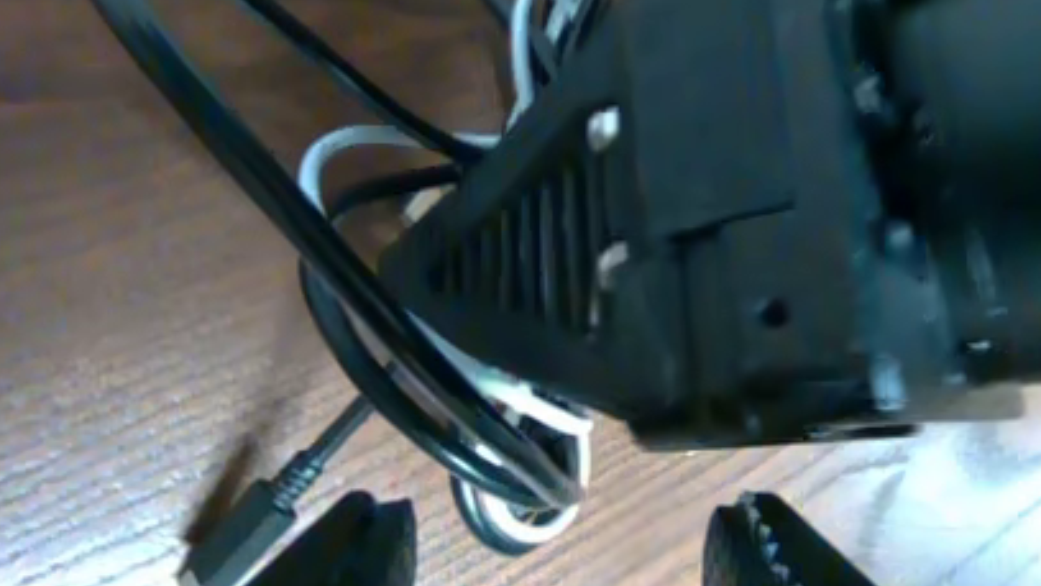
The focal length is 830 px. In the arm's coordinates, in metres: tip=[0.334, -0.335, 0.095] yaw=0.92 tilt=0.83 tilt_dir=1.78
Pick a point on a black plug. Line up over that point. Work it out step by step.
Black plug: at (241, 538)
Spot straight below the gripper: (284, 456)
Offset right in the picture ≈ -0.008 m
Offset up in the picture ≈ -0.015 m
Picture right, in the arm's axes = (cos(yaw), sin(yaw)) = (cos(0.92), sin(0.92)) = (0.606, 0.796)
Picture up, in the arm's axes = (-sin(yaw), cos(yaw)) = (-0.796, 0.606)
Move = offset right × picture right + offset up × picture up = -0.008 × (0.606, 0.796) + (-0.015) × (-0.796, 0.606) = (0.007, -0.015) m
New position = tip + move = (0.334, -0.335) + (0.007, -0.015) = (0.341, -0.350) m
Length of the move = √(0.007² + (-0.015)²) = 0.017 m
Lined up to begin with (within 0.02 m)? 0.017 < 0.02, so yes
